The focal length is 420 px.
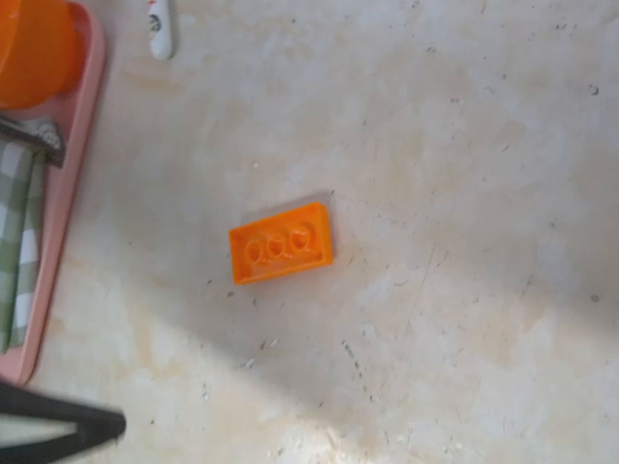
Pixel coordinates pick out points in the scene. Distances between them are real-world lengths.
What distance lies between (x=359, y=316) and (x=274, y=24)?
0.18 meters

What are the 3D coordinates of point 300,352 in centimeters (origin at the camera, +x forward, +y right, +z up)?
(24.0, -0.4, -6.6)

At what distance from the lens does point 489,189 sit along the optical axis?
19.6 centimetres

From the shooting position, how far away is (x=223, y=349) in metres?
0.27

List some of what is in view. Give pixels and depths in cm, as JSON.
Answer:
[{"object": "loose orange brick", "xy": [279, 250], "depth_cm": 24.9}]

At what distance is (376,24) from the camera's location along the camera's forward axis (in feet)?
0.80

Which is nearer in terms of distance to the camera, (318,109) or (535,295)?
(535,295)

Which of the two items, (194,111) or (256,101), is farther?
(194,111)

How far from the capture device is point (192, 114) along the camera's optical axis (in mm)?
312

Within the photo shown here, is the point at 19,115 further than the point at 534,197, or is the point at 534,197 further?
the point at 19,115

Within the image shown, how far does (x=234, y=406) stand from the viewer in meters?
0.26

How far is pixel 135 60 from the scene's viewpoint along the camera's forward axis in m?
0.35

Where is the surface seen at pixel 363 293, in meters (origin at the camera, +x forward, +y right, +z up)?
(0.224, 0.030, -0.032)

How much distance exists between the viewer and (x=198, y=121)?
0.31 metres

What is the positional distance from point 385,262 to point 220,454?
0.16 meters

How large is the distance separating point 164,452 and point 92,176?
20.7cm

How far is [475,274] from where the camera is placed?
0.635ft

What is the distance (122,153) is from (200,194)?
0.09 metres
